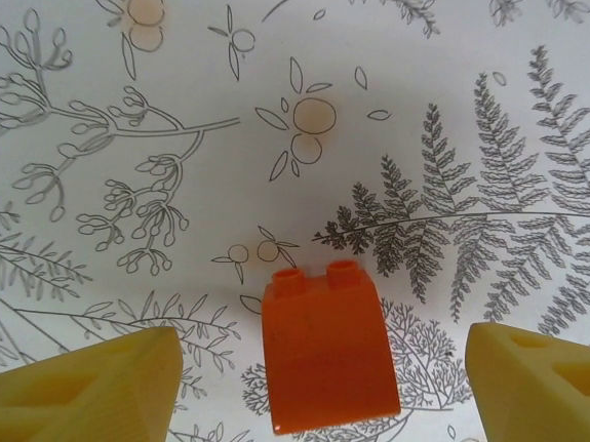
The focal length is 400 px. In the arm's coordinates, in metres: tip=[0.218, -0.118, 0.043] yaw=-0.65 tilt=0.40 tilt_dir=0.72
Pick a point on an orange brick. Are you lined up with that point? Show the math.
Orange brick: at (329, 361)
Where the gripper would land: (322, 331)
Offset right in the picture: about 0.001 m
Offset up in the picture: about -0.007 m
Picture right, in the arm's axes = (cos(yaw), sin(yaw)) = (cos(-0.65), sin(-0.65)) = (0.796, -0.605)
Picture up, in the arm's axes = (-sin(yaw), cos(yaw)) = (0.605, 0.796)
Move = offset right * picture right + offset up * picture up = 0.001 * (0.796, -0.605) + (-0.007) * (0.605, 0.796) = (-0.003, -0.006) m
New position = tip + move = (0.218, -0.118) + (-0.003, -0.006) = (0.215, -0.124) m
Distance to move = sqrt((-0.003)^2 + (-0.006)^2) = 0.007 m
Lined up (within 0.02 m)? 0.007 < 0.02, so yes
